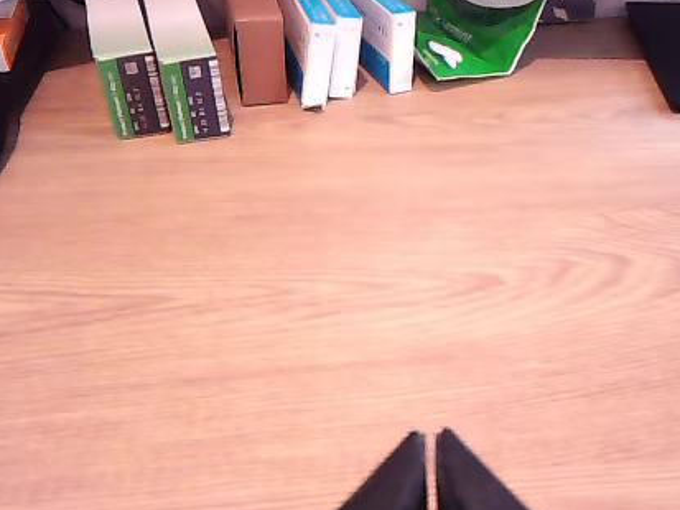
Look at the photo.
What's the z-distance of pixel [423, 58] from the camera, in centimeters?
50 cm

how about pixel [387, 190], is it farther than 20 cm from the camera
Yep

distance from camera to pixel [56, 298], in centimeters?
34 cm

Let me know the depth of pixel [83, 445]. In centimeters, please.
28 cm

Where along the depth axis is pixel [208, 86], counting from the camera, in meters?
0.44 m

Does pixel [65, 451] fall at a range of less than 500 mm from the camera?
Yep

